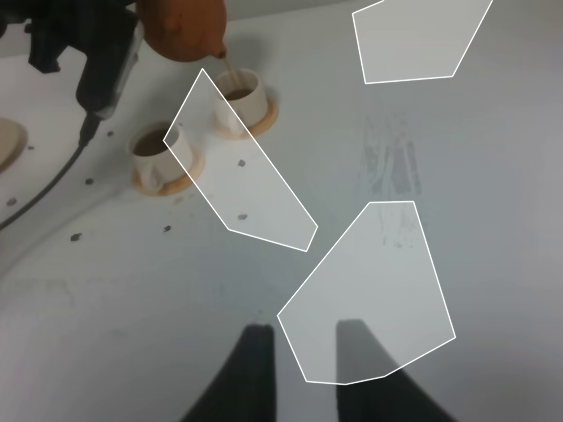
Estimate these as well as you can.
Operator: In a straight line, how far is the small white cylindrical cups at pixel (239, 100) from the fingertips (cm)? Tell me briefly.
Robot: Around 43.2 cm to the small white cylindrical cups at pixel (239, 100).
